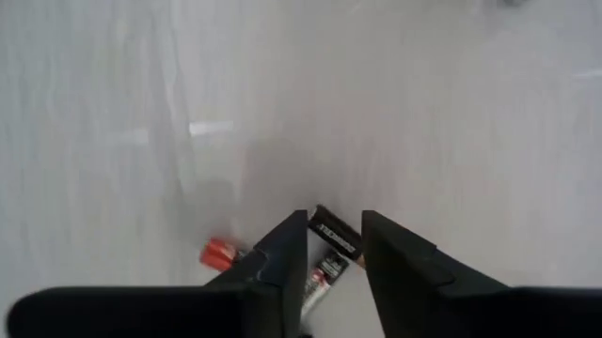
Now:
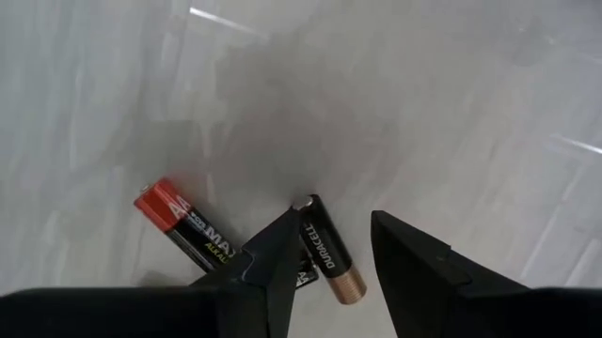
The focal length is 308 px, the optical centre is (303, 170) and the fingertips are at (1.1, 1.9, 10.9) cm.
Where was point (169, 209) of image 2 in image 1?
[224, 255]
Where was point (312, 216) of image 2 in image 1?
[320, 219]
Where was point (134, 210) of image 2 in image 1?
[198, 263]
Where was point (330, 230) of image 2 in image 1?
[341, 225]
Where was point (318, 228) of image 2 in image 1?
[330, 226]
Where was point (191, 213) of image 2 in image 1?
[237, 251]
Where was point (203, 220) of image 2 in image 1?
[243, 252]
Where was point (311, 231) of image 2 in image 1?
[324, 229]
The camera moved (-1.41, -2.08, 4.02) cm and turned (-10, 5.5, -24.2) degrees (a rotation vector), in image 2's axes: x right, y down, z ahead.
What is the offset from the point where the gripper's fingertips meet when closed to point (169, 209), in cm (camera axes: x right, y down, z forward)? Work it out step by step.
Same point in image 1: (224, 255)
Lens distortion: small
Without the rotation = (224, 255) rotated by (10, -5.5, 24.2) degrees = (177, 157)
Shift in y = 157 - 209 = -52 px
Pixels from centre = 157 - 170 = -13 px
Depth = (focal length · move down - pixels from centre · move ahead) / shift = (308 · (-2.08) - (-13) · 4.02) / (-52) = (-640.64 - (-52.26)) / (-52) = -588.38 / (-52) = 11.3 cm
Right of the camera = (x - centre x) · depth / focal length = (169 - 303) · 11.3 / 308 = -4.9 cm
Down from the camera = (y - centre y) · depth / focal length = (209 - 170) · 11.3 / 308 = 1.4 cm
From the fingertips = (right, down, depth) - fingertips = (-4.9, 1.4, 11.3) - (1.1, 1.9, 10.9) = (-6.0, -0.5, 0.4) cm
Would closing now pinch that exact spot? no
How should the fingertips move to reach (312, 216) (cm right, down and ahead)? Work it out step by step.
Same point in image 1: (320, 219)
Lens distortion: small
Without the rotation = (320, 219) rotated by (10, -5.5, 24.2) degrees = (281, 163)
Shift in y = 163 - 216 = -53 px
Pixels from centre = 163 - 170 = -7 px
Depth = (focal length · move down - pixels from centre · move ahead) / shift = (308 · (-2.08) - (-7) · 4.02) / (-53) = (-640.64 - (-28.14)) / (-53) = -612.5 / (-53) = 11.6 cm
Right of the camera = (x - centre x) · depth / focal length = (312 - 303) · 11.6 / 308 = 0.3 cm
Down from the camera = (y - centre y) · depth / focal length = (216 - 170) · 11.6 / 308 = 1.7 cm
From the fingertips = (right, down, depth) - fingertips = (0.3, 1.7, 11.6) - (1.1, 1.9, 10.9) = (-0.8, -0.2, 0.7) cm
Would closing now pinch that exact spot? maybe
